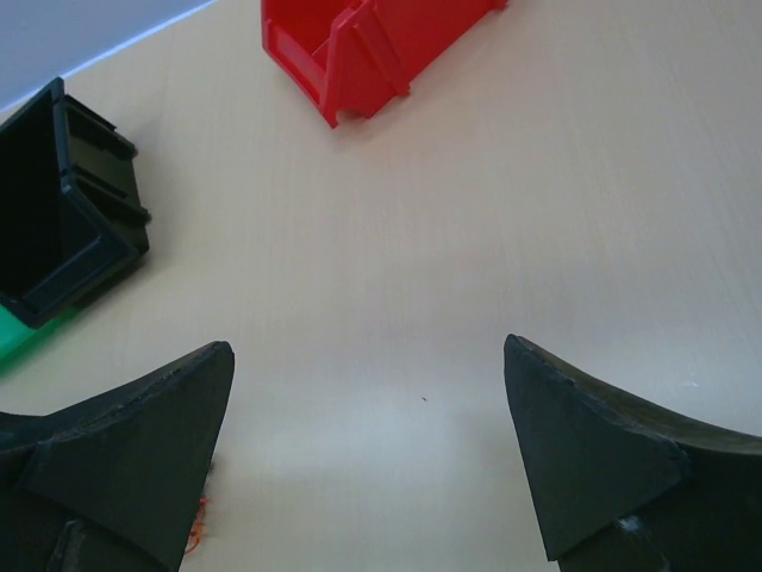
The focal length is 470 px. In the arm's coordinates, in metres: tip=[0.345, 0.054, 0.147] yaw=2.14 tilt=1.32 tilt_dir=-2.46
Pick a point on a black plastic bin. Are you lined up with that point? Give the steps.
Black plastic bin: pixel (64, 191)
Spot straight below the gripper: (470, 411)
Offset right in the image ≈ -0.262 m
Offset up in the image ≈ 0.163 m
Image right, in the arm's axes = (cos(yaw), sin(yaw)) = (cos(2.14), sin(2.14)) = (-0.539, 0.842)
Image up, in the arm's axes = (-sin(yaw), cos(yaw)) = (-0.842, -0.539)
Move = offset right · image right + offset up · image up = -0.262 · (-0.539, 0.842) + 0.163 · (-0.842, -0.539) = (0.004, -0.308) m
New position = tip + move = (0.345, 0.054) + (0.004, -0.308) = (0.349, -0.254) m
Distance to move = √(0.004² + (-0.308)²) = 0.308 m
Lined up (within 0.02 m)? 0.308 ≥ 0.02, so no
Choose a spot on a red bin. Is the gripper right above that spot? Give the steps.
Red bin: pixel (353, 54)
Spot straight below the gripper: (470, 411)
Offset right in the image ≈ -0.036 m
Offset up in the image ≈ 0.209 m
Image right, in the arm's axes = (cos(yaw), sin(yaw)) = (cos(2.14), sin(2.14)) = (-0.539, 0.842)
Image up, in the arm's axes = (-sin(yaw), cos(yaw)) = (-0.842, -0.539)
Move = offset right · image right + offset up · image up = -0.036 · (-0.539, 0.842) + 0.209 · (-0.842, -0.539) = (-0.157, -0.143) m
New position = tip + move = (0.345, 0.054) + (-0.157, -0.143) = (0.188, -0.089) m
Distance to move = √((-0.157)² + (-0.143)²) = 0.212 m
Lined up (within 0.02 m)? 0.212 ≥ 0.02, so no
